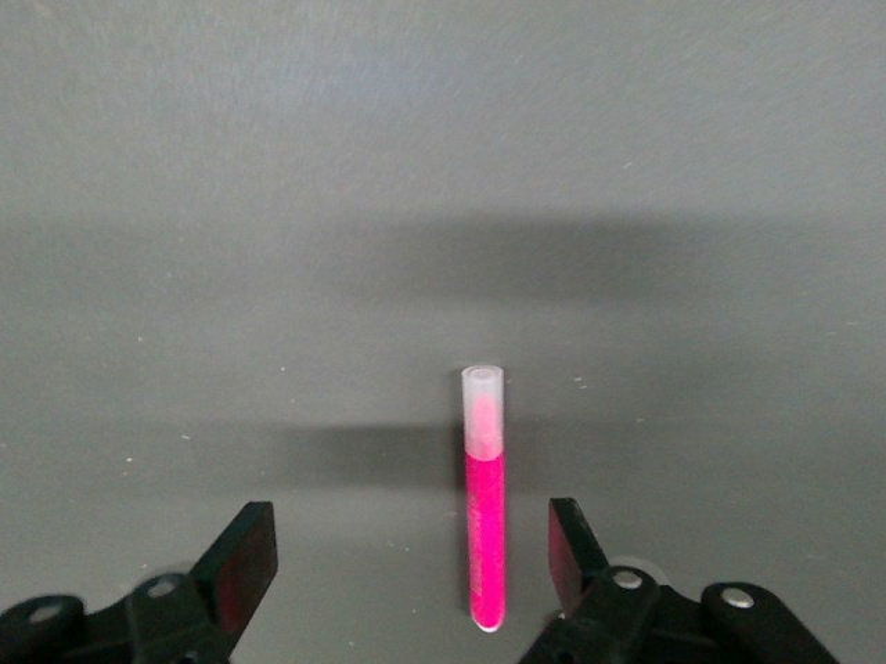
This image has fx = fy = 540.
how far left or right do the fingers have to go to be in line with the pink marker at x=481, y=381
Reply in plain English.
The left/right displacement of the pink marker at x=481, y=381 relative to the tool tip is 2.4 cm to the right.
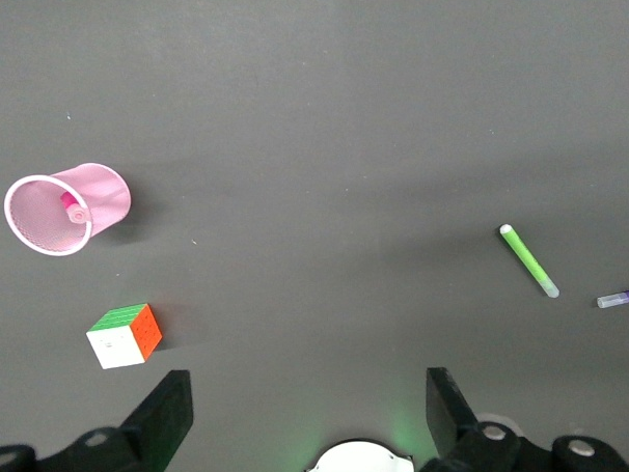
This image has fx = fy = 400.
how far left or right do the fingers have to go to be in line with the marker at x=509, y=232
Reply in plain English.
The left/right displacement of the marker at x=509, y=232 relative to the tool tip is 23.5 cm to the right.
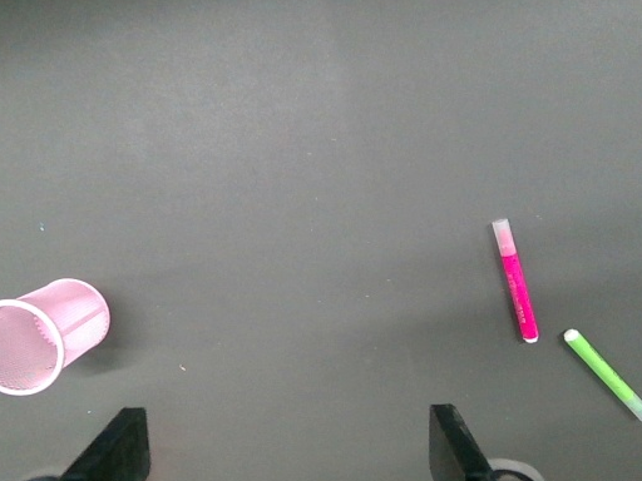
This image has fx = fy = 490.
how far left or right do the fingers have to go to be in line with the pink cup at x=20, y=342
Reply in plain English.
The left/right displacement of the pink cup at x=20, y=342 relative to the tool tip is 29.2 cm to the left.
